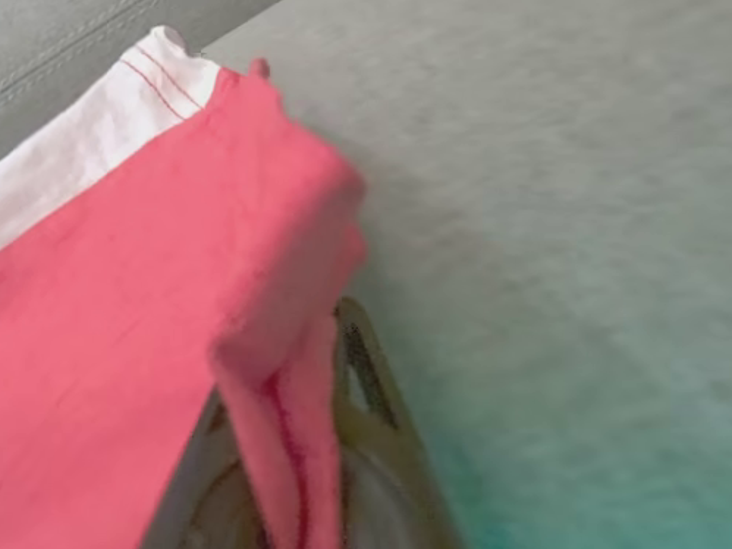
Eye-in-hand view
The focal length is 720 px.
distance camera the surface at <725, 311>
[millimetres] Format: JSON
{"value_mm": 110}
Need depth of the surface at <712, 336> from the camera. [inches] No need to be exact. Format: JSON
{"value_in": 4}
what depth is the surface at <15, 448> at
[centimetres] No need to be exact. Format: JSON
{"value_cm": 13}
